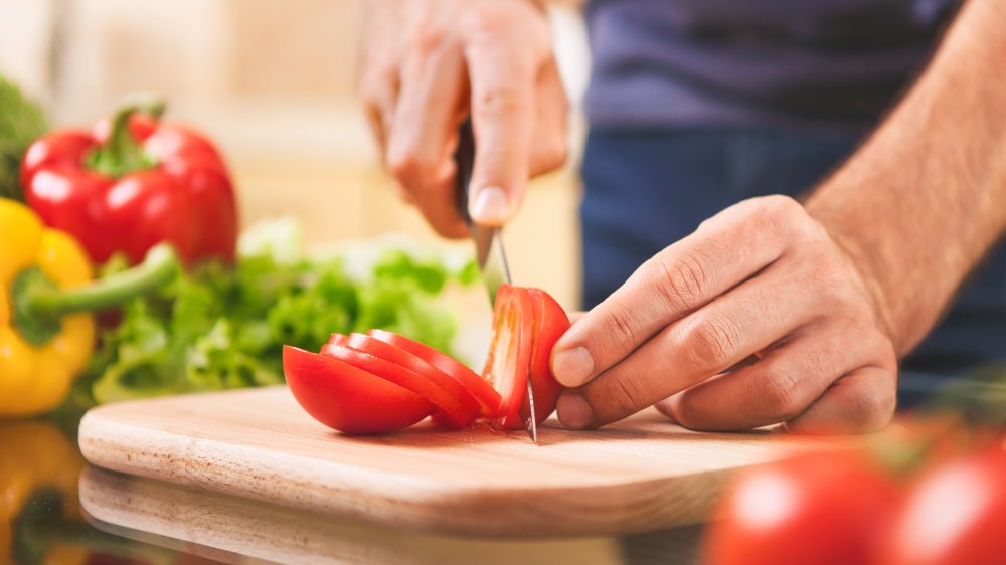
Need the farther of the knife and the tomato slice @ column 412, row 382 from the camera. The knife.
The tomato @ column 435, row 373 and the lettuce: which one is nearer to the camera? The tomato.
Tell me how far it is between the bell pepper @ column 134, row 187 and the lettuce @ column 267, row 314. Approximately 10.1 cm.
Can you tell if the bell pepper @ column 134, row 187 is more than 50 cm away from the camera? Yes.
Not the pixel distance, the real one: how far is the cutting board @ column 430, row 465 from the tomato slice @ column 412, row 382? Approximately 7.1 cm.
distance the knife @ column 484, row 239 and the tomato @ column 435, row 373 Approximately 11.2 cm.
